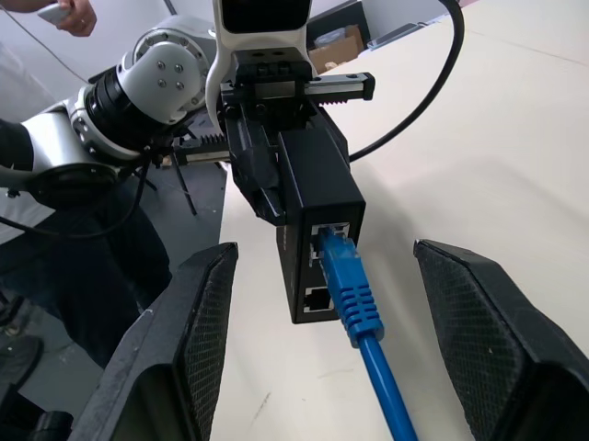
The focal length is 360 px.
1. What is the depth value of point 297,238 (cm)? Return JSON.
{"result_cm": 11.6}
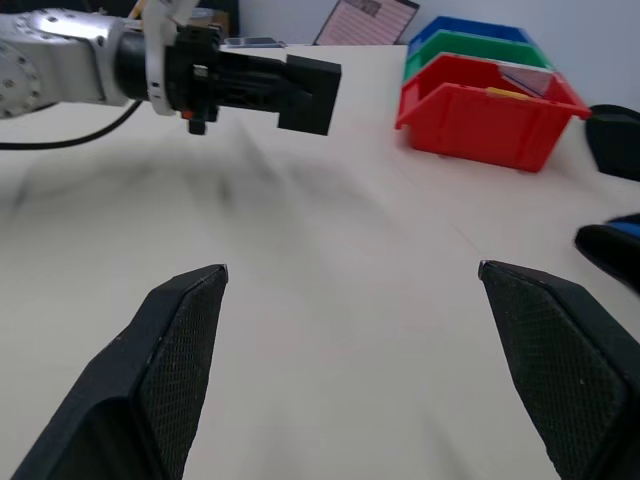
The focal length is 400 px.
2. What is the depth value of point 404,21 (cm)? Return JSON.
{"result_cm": 97.9}
